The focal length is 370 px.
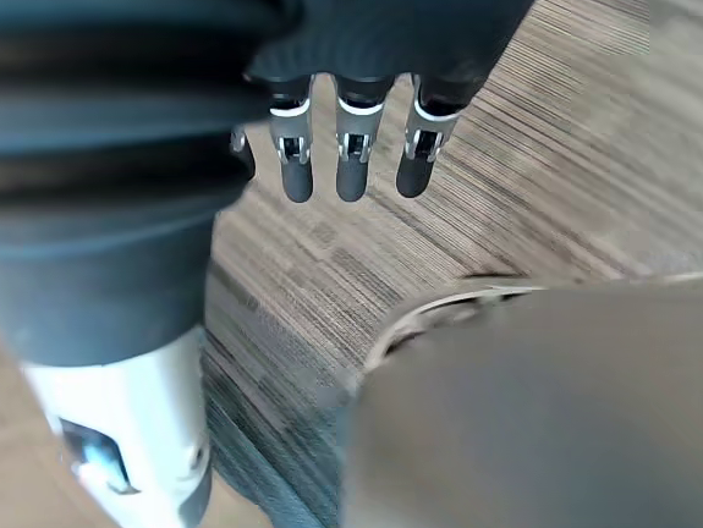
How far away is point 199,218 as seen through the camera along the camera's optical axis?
0.226ft

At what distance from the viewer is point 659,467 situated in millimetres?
139

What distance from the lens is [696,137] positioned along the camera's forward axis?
51.6cm

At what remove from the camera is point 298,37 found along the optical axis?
2.54 inches

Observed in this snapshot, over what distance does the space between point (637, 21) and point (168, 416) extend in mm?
732

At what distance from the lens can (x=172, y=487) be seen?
103mm

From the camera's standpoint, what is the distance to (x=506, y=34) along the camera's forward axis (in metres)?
0.077

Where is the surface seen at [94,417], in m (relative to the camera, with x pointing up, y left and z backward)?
(-0.037, 0.062, -0.084)

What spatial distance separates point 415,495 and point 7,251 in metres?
0.180

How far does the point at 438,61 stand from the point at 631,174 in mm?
585

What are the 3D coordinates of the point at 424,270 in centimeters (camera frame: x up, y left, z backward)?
(-1.2, -11.9, -61.4)

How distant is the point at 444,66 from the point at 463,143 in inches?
21.62

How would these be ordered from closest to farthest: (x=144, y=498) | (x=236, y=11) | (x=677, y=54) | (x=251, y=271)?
(x=236, y=11) → (x=144, y=498) → (x=677, y=54) → (x=251, y=271)

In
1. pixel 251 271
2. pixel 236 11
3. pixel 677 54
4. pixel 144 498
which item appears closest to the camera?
pixel 236 11

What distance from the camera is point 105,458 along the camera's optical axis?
9.2 cm

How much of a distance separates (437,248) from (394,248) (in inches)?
2.75

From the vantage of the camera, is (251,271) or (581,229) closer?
(581,229)

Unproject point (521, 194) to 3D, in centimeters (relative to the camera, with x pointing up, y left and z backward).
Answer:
(10.0, -24.7, -56.6)

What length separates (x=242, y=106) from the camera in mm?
64

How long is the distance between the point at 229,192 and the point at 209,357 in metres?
0.773

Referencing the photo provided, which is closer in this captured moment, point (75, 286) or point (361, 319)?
point (75, 286)

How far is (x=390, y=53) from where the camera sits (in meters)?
0.074

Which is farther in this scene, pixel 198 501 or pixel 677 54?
pixel 677 54
